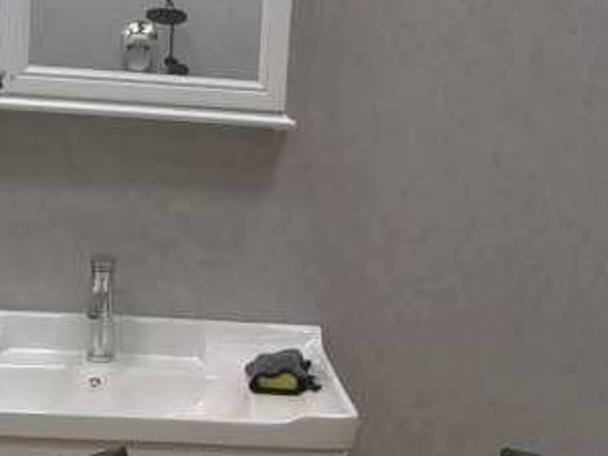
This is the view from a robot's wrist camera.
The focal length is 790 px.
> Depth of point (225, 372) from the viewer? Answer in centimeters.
around 138.4 cm
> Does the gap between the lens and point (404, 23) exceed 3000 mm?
no
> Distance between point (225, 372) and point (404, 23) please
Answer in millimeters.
around 717 mm
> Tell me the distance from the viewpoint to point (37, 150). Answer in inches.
around 56.4 in
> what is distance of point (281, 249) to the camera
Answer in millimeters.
around 1498 mm
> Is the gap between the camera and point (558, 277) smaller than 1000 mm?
no
